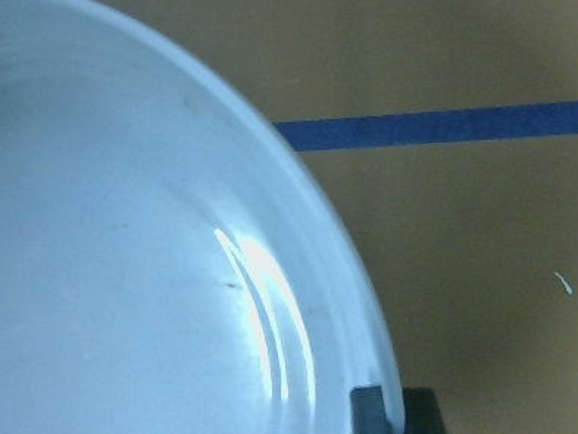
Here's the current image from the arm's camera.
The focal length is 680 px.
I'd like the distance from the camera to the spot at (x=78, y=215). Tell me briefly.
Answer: Close to 219 mm.
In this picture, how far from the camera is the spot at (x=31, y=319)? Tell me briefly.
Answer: 230 mm, roughly.
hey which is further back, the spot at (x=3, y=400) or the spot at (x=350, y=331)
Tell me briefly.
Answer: The spot at (x=3, y=400).
